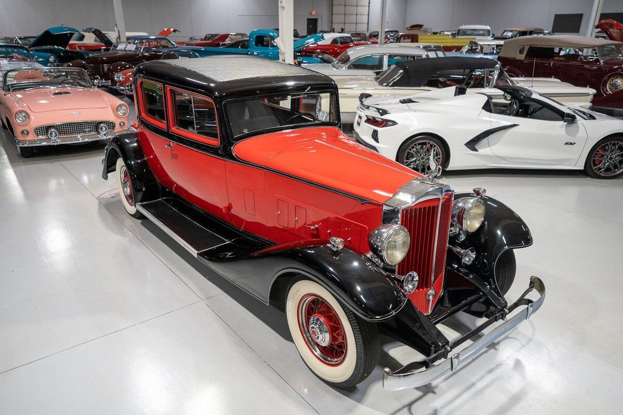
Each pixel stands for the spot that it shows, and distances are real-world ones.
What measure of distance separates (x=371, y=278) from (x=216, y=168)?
1767 mm

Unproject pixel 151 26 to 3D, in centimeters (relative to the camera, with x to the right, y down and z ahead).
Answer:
(-950, -1076, 2547)

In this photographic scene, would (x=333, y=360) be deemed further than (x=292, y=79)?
No

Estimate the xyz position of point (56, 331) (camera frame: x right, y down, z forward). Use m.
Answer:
(-1.81, 0.88, 3.04)

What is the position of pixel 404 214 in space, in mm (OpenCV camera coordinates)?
(552, 41, 2535)

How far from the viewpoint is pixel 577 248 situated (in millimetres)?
4277

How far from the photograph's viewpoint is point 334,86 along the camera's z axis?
146 inches

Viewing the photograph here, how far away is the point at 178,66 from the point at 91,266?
6.49ft

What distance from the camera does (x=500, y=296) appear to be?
112 inches

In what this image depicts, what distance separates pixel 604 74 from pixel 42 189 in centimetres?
1078

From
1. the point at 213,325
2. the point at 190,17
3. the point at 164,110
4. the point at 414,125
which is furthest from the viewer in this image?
the point at 190,17

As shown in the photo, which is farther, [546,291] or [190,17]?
[190,17]

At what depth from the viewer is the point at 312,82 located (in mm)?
3584

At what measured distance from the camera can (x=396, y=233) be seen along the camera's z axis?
240 centimetres

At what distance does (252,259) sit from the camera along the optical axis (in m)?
2.84

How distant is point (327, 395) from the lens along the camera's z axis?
8.30 feet

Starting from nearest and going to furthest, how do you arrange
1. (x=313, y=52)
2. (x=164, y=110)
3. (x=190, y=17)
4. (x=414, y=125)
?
(x=164, y=110), (x=414, y=125), (x=313, y=52), (x=190, y=17)

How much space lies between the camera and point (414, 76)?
7703 millimetres

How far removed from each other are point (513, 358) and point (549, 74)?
9.36 meters

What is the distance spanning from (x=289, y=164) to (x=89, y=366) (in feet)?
6.05

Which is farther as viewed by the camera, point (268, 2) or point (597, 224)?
point (268, 2)

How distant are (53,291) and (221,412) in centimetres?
201

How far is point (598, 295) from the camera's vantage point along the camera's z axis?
3521mm
